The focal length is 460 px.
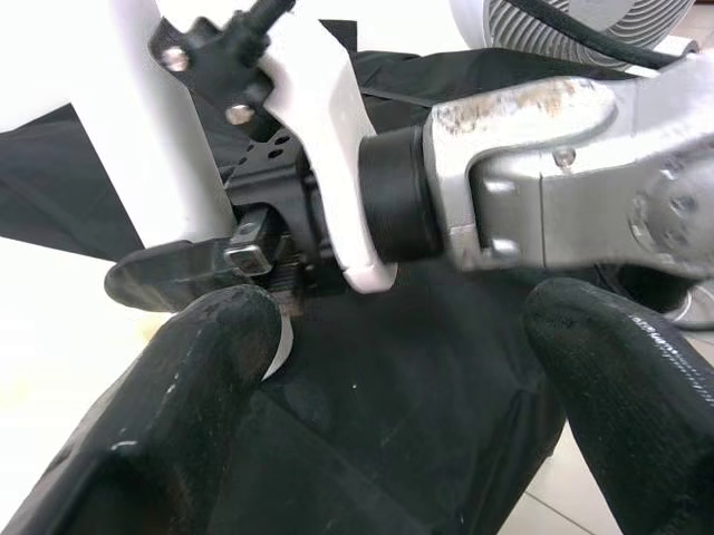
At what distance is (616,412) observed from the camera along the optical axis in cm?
7.1

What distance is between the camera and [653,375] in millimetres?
64

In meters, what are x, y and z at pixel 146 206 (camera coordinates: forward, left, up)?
(0.149, 0.070, 0.020)

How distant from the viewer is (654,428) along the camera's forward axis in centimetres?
6.3

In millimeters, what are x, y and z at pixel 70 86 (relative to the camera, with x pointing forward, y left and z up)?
(133, 86, 53)

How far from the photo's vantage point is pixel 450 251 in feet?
0.48

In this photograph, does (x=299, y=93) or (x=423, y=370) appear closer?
(x=299, y=93)

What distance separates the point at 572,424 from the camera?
8.4cm

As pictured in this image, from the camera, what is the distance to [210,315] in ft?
0.26

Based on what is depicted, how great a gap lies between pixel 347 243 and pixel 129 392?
0.294 ft

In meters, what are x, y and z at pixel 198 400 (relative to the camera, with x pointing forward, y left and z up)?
(0.064, 0.023, -0.019)

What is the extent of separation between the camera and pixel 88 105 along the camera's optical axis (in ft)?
0.44

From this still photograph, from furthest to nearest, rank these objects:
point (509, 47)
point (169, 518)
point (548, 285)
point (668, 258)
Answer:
point (509, 47)
point (668, 258)
point (548, 285)
point (169, 518)

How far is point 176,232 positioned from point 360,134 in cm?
6.9

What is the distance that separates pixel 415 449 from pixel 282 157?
0.506 feet

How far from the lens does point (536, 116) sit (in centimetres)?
12.7

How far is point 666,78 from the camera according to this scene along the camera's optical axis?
0.409ft

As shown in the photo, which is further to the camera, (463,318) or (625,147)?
(463,318)

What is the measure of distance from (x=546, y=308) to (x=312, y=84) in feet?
0.27

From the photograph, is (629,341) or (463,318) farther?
(463,318)

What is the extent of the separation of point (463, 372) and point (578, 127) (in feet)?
0.52

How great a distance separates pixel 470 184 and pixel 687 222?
0.06m

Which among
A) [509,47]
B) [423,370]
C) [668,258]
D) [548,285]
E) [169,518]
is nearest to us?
[169,518]
